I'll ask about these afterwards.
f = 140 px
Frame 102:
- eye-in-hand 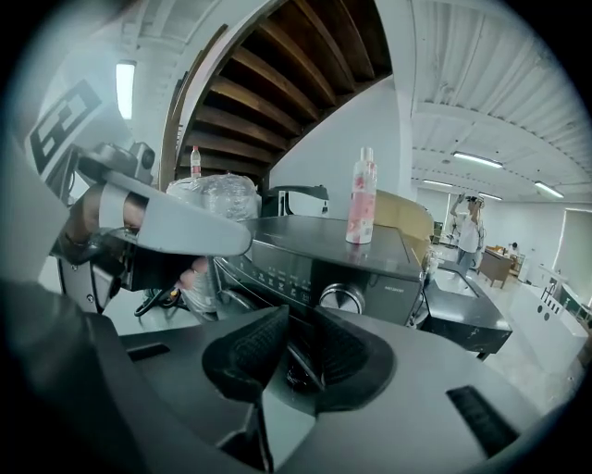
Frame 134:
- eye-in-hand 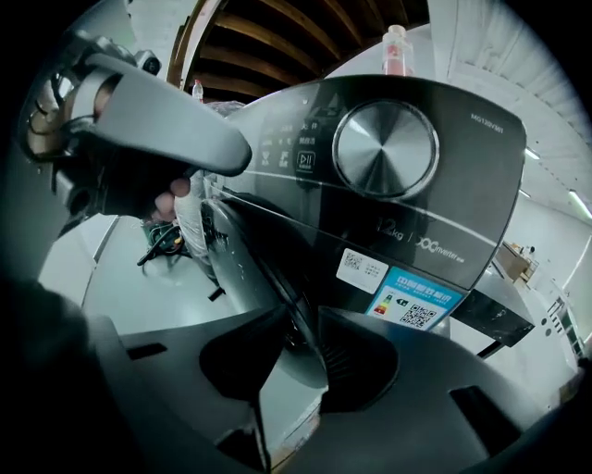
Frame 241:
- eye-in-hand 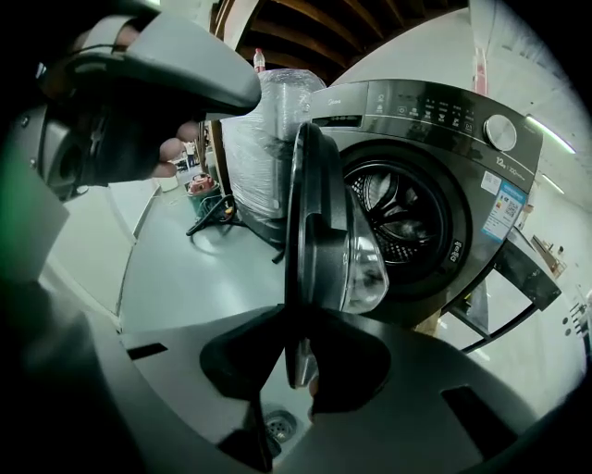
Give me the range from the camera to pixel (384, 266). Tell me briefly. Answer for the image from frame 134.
The distance between the lens and pixel (384, 266) is 3.9 inches.
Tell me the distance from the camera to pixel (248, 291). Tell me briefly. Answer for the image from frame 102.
The picture puts pixel (248, 291) at a depth of 13.5 inches.
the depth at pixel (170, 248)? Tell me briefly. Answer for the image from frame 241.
The camera is separated from pixel (170, 248) by 40.5 inches.
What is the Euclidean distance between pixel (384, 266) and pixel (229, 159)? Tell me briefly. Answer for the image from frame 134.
Going straight from pixel (384, 266) to pixel (229, 159) covers 5.0 inches.
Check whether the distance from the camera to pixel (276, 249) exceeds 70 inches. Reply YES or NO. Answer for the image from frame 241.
NO
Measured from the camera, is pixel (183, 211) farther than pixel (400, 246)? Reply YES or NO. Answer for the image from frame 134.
YES
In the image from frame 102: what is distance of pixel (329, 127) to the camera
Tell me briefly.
The range from the camera to pixel (329, 127) is 54.0 inches.
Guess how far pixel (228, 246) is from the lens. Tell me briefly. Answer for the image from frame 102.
In camera coordinates, pixel (228, 246) has a depth of 3.5 inches.
